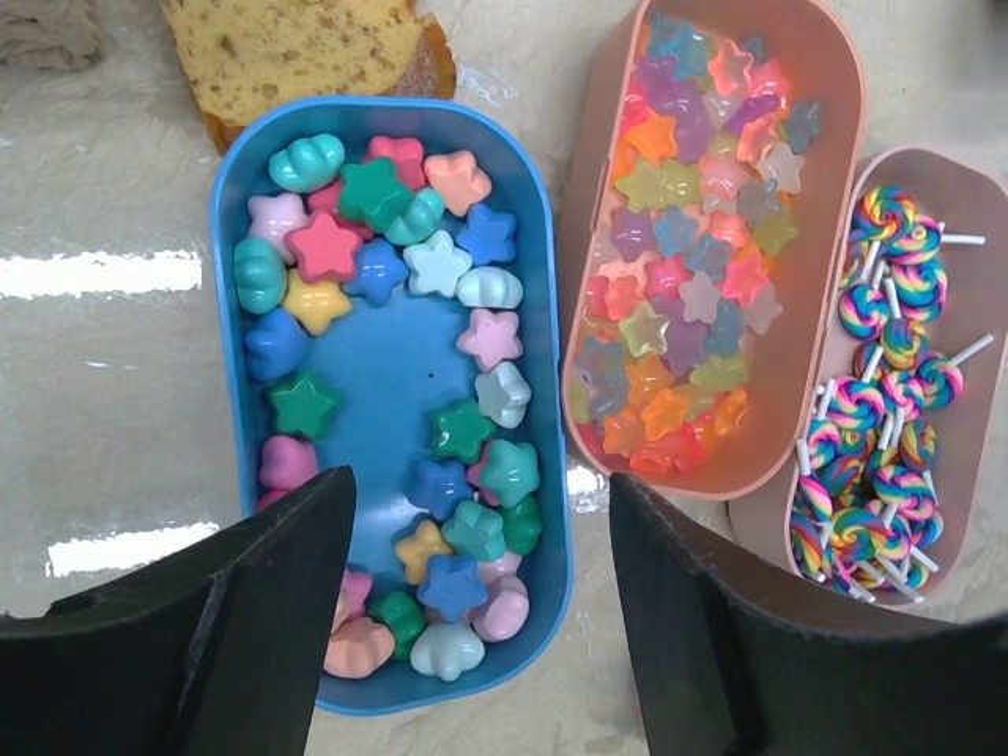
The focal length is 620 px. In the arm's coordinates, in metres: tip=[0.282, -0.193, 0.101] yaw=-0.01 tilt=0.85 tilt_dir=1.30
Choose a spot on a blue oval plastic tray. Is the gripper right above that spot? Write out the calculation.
Blue oval plastic tray: at (389, 355)
Going straight down, the gripper lands at: (430, 445)
Gap right in the picture ≈ -0.013 m
Gap up in the picture ≈ 0.032 m
Picture right, in the arm's axes = (cos(yaw), sin(yaw)) = (cos(-0.01), sin(-0.01)) = (1.000, -0.010)
Picture up, in the arm's axes = (-sin(yaw), cos(yaw)) = (0.010, 1.000)
Move = gap right · picture right + gap up · picture up = -0.013 · (1.000, -0.010) + 0.032 · (0.010, 1.000) = (-0.013, 0.032) m
New position = tip + move = (0.282, -0.193) + (-0.013, 0.032) = (0.269, -0.161) m
Length of the move = √((-0.013)² + 0.032²) = 0.035 m
Lined up (within 0.02 m)? 0.035 ≥ 0.02, so no
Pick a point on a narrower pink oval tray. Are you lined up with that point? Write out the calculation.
Narrower pink oval tray: at (953, 192)
Going straight down, the gripper lands at: (430, 445)
Gap right in the picture ≈ 0.229 m
Gap up in the picture ≈ 0.105 m
Picture right, in the arm's axes = (cos(yaw), sin(yaw)) = (cos(-0.01), sin(-0.01)) = (1.000, -0.010)
Picture up, in the arm's axes = (-sin(yaw), cos(yaw)) = (0.010, 1.000)
Move = gap right · picture right + gap up · picture up = 0.229 · (1.000, -0.010) + 0.105 · (0.010, 1.000) = (0.230, 0.103) m
New position = tip + move = (0.282, -0.193) + (0.230, 0.103) = (0.512, -0.090) m
Length of the move = √(0.230² + 0.103²) = 0.252 m
Lined up (within 0.02 m)? 0.252 ≥ 0.02, so no
